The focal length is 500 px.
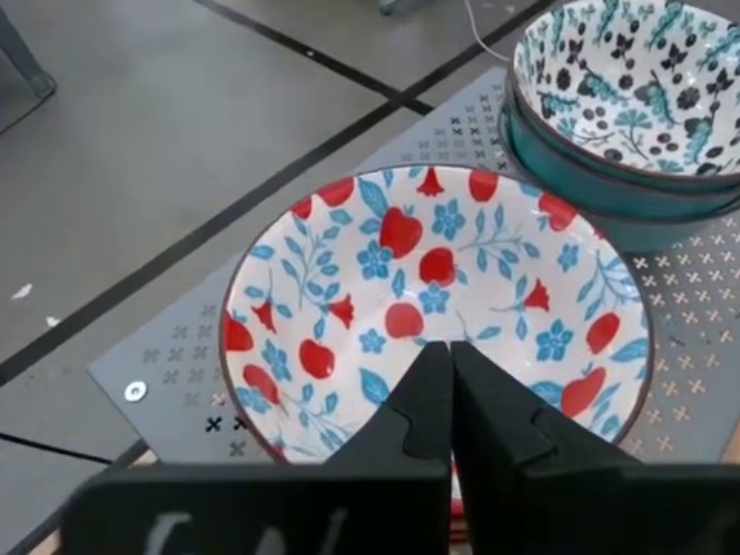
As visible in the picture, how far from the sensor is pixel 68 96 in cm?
219.5

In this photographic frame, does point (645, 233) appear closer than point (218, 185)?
Yes

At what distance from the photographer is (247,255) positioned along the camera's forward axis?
15.1 centimetres

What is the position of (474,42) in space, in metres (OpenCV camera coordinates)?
(0.480, -1.082, 2.268)

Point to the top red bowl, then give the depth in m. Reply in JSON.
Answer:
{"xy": [433, 310], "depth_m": 0.188}

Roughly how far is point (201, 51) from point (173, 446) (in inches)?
98.81

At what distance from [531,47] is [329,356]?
165mm

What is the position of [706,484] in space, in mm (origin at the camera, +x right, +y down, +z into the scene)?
(23, 14, 33)

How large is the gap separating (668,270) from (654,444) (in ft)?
0.31

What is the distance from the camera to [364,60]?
2.23 meters

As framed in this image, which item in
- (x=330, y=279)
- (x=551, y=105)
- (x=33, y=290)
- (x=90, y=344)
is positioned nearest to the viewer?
(x=330, y=279)

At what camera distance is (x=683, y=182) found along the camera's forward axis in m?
0.17

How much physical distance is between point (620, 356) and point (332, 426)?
0.09 meters

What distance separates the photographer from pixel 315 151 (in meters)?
1.86

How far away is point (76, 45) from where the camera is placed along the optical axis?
2453mm

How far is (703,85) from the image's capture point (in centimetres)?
22.9

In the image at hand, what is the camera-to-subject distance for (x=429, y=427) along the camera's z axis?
0.07 m

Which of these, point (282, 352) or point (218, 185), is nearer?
point (282, 352)
